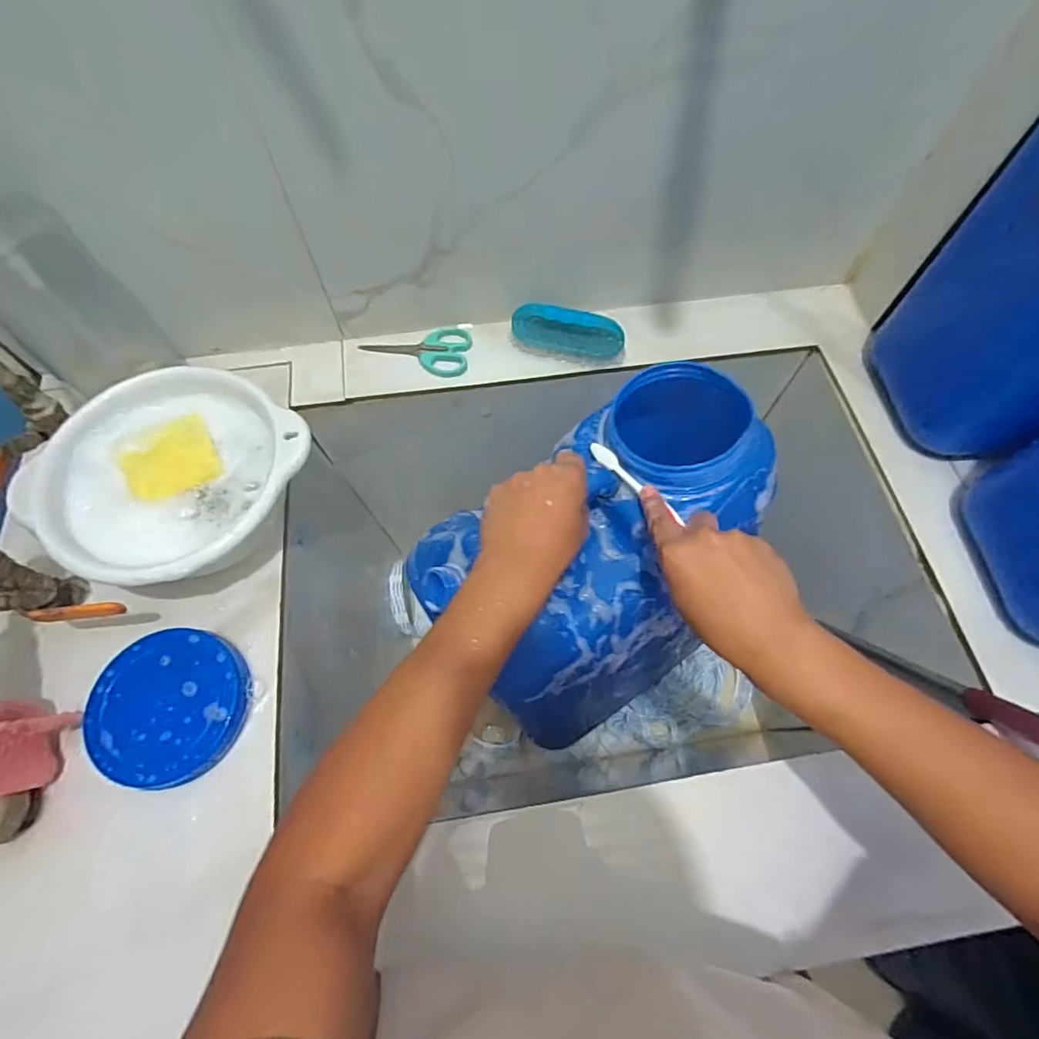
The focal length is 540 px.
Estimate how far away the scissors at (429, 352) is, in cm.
60.7
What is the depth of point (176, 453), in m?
0.487
